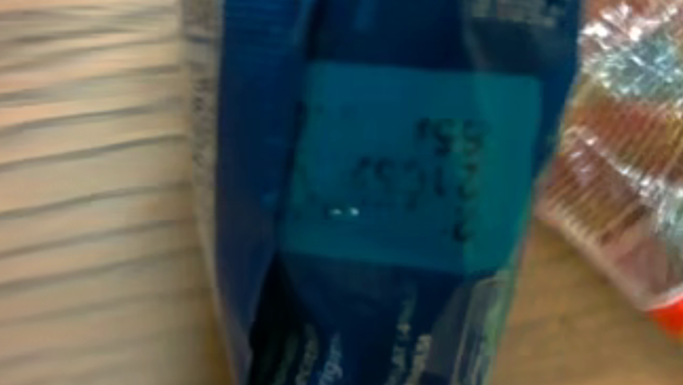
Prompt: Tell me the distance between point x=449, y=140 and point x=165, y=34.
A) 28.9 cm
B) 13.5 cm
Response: B)

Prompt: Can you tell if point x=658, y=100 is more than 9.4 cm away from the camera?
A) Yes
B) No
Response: A)

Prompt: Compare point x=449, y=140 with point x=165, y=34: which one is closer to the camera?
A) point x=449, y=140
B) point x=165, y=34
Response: A)

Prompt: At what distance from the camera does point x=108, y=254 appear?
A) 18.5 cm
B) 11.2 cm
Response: A)

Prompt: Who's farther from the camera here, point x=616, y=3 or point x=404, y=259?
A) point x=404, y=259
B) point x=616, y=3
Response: B)

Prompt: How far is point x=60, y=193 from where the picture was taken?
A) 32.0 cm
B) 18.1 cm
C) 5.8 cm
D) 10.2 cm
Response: B)

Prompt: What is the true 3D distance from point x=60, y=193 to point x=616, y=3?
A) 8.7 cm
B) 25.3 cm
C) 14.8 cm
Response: C)

